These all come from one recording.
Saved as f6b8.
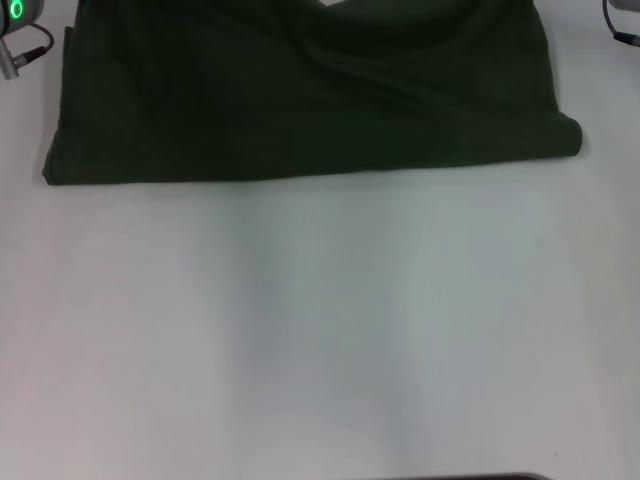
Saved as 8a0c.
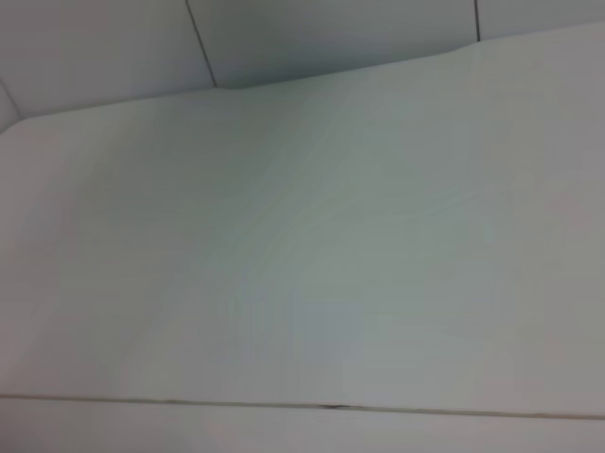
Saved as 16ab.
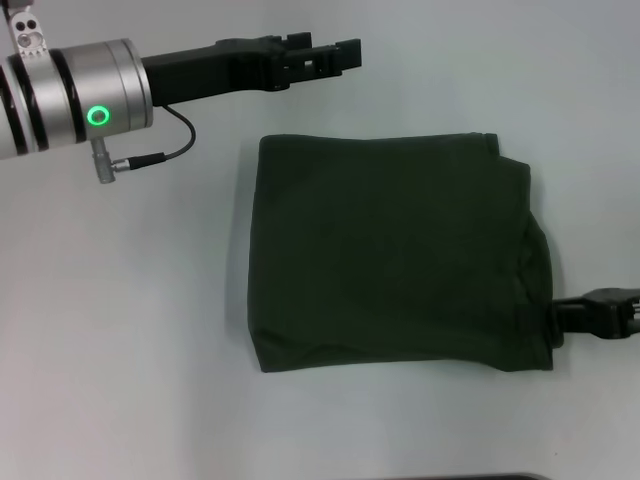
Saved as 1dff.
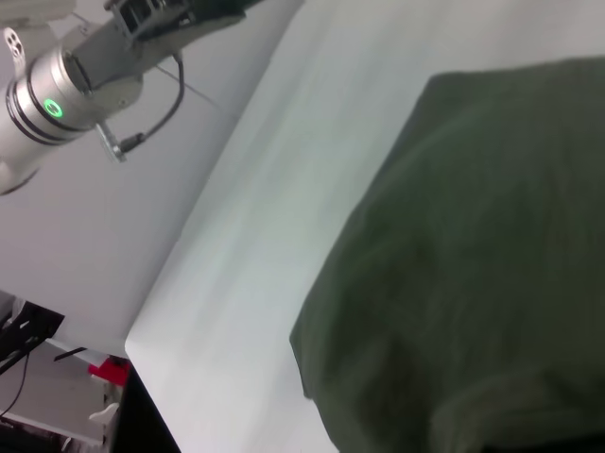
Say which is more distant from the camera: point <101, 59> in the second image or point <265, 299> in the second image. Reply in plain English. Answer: Given point <101, 59> in the second image and point <265, 299> in the second image, the farther one from the lens is point <101, 59> in the second image.
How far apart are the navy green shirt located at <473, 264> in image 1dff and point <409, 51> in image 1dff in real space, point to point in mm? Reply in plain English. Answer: A string stretched from the navy green shirt located at <473, 264> in image 1dff to point <409, 51> in image 1dff would measure 306 millimetres.
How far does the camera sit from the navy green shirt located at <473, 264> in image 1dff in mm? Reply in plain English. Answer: The estimated depth of the navy green shirt located at <473, 264> in image 1dff from the camera is 260 millimetres.
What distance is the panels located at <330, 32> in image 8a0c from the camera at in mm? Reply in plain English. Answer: The picture puts the panels located at <330, 32> in image 8a0c at a depth of 821 millimetres.
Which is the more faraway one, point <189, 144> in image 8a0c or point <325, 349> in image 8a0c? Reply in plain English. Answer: Of point <189, 144> in image 8a0c and point <325, 349> in image 8a0c, the one farther from the camera is point <189, 144> in image 8a0c.
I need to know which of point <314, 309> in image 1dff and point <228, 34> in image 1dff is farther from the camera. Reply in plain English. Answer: Looking at point <314, 309> in image 1dff and point <228, 34> in image 1dff, the one further back is point <228, 34> in image 1dff.
